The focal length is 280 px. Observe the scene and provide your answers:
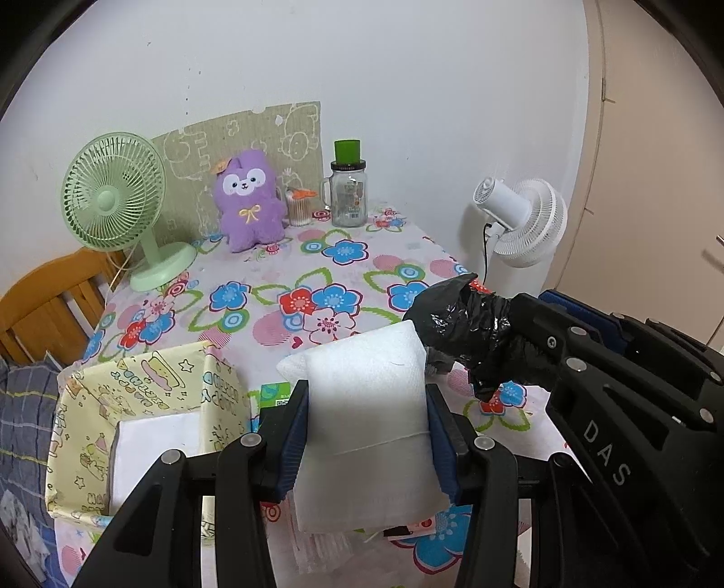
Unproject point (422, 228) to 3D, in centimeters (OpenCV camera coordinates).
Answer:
(18.2, -27.3, 82.8)

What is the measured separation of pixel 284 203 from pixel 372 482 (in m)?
0.58

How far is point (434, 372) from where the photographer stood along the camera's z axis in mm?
289

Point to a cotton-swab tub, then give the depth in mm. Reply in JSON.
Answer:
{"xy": [300, 207], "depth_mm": 576}

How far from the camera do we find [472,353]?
0.15 metres

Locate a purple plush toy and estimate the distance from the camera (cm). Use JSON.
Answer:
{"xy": [251, 198], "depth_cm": 49.2}

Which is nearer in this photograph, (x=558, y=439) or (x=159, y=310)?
(x=558, y=439)

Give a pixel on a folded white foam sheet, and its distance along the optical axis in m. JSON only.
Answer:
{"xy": [367, 425], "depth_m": 0.103}

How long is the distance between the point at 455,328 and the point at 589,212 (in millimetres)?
1230

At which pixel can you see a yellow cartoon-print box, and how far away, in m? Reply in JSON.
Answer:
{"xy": [136, 407], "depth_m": 0.212}

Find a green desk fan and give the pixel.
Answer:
[118,203]

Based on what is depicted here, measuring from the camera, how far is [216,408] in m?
0.17

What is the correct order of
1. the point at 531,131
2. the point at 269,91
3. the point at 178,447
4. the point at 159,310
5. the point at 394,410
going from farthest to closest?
1. the point at 531,131
2. the point at 269,91
3. the point at 159,310
4. the point at 178,447
5. the point at 394,410

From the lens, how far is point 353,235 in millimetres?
557

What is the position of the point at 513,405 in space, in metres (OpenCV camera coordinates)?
(0.165, 0.098, 0.265)

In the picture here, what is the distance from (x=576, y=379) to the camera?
59mm

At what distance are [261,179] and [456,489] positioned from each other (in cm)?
60.0

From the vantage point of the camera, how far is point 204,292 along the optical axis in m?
0.43

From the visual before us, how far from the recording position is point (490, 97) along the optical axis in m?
0.58

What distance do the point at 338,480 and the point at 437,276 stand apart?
396 mm

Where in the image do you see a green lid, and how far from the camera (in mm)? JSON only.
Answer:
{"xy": [348, 152], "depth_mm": 486}

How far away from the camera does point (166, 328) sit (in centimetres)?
36.2

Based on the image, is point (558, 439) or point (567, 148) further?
point (567, 148)
